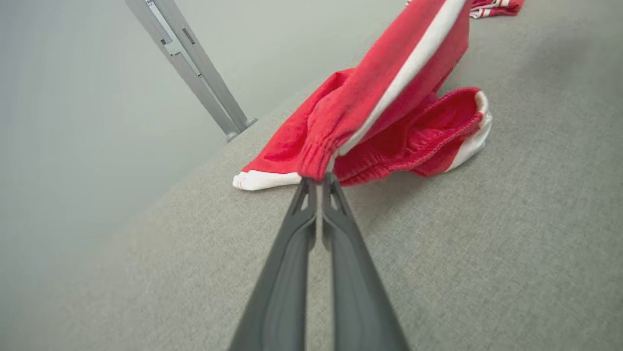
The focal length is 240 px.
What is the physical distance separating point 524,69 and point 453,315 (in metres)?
0.27

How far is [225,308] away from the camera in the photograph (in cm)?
18.4

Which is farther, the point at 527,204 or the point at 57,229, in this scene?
the point at 57,229

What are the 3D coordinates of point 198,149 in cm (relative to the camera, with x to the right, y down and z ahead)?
(-30.2, -4.7, 64.0)

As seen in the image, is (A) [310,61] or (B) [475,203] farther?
(A) [310,61]

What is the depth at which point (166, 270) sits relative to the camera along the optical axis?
0.759ft

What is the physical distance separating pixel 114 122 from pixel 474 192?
0.65 m

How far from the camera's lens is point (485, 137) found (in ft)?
0.63

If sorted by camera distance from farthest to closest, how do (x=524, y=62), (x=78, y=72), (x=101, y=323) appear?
(x=78, y=72)
(x=524, y=62)
(x=101, y=323)

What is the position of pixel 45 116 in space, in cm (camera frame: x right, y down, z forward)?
(-50.7, -9.6, 42.7)

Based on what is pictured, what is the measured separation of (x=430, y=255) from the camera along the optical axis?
0.533 ft

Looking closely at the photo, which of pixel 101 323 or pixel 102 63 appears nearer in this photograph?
pixel 101 323

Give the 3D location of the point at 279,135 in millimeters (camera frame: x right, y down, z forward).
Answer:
(-34, -34, 259)

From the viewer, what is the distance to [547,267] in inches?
5.50

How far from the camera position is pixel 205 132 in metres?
0.64

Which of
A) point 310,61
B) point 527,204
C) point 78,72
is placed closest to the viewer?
point 527,204

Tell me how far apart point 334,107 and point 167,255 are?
0.787ft

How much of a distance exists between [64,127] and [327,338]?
0.61 metres

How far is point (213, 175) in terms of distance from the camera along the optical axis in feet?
1.04

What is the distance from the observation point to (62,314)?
0.816 ft

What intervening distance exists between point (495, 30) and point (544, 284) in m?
0.35

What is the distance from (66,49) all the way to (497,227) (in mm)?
686

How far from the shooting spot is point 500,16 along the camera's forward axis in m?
0.35
